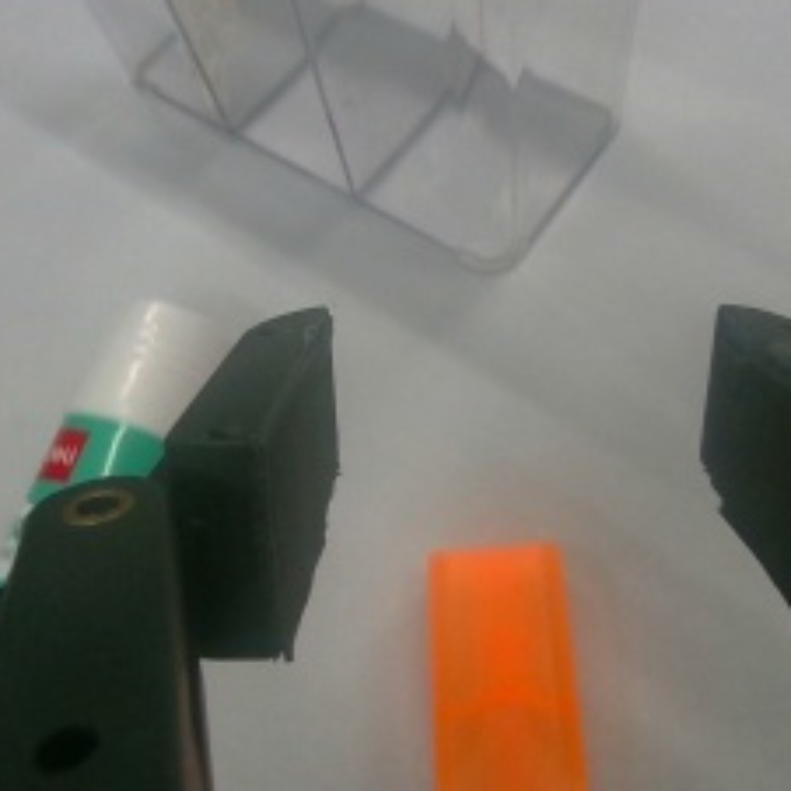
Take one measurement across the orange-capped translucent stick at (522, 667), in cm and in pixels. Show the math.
Actual size ~ 2.3 cm
Opposite edges: (435, 670), (572, 666)
Apparent size = sqrt((572 - 435)**2 + (670 - 666)**2) = 137 px
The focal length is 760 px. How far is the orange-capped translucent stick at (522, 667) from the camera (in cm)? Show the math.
Depth = focal length * actual size / apparent size = 760 * 2.3 / 137 = 12.8 cm
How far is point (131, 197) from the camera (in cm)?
19.4
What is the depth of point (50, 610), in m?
0.057
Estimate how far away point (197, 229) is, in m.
0.189
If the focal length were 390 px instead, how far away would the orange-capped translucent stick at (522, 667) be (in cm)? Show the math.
Depth = focal length * actual size / apparent size = 390 * 2.3 / 137 = 6.5 cm
